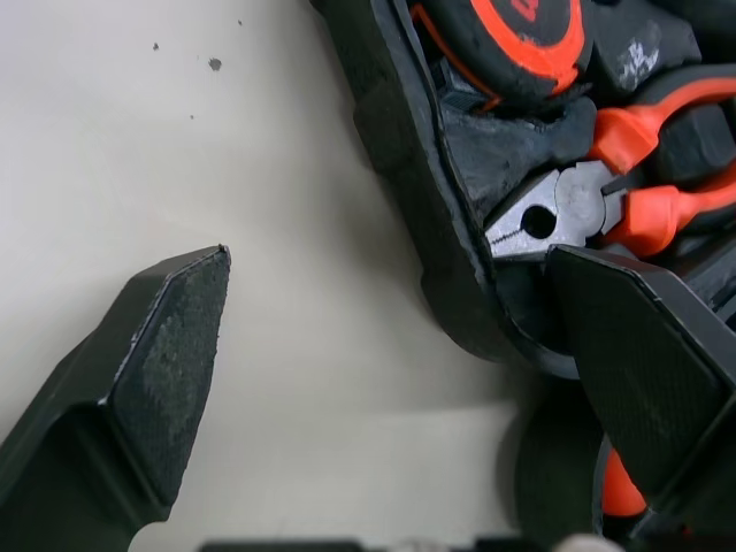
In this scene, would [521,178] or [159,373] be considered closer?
[159,373]

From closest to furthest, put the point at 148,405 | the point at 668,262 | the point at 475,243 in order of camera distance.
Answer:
the point at 148,405 → the point at 475,243 → the point at 668,262

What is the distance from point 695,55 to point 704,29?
0.018m

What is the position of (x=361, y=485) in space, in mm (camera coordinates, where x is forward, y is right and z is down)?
(109, -2, 51)

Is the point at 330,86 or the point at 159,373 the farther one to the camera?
the point at 330,86

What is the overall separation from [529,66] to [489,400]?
0.087 meters

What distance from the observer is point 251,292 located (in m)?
0.105

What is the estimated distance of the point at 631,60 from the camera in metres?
0.137

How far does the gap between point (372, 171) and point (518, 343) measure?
2.24 inches

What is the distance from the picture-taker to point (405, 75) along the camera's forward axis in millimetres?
94

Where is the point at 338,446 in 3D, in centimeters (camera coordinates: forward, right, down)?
(10.8, -0.7, 4.1)

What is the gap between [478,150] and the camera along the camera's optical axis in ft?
0.356

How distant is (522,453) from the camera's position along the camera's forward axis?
0.420 ft

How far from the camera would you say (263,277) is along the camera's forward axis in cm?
10.6

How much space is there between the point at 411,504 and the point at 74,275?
3.70 inches

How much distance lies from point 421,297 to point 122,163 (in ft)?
0.255

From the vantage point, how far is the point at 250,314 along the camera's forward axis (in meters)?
0.105

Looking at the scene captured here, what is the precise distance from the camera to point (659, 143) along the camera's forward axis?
0.139 meters

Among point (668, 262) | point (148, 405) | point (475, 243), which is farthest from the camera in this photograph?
point (668, 262)

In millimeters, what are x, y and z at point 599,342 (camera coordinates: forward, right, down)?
(81, 41, 12)

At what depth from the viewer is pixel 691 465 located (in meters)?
0.062

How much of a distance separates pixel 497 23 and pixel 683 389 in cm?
8.7
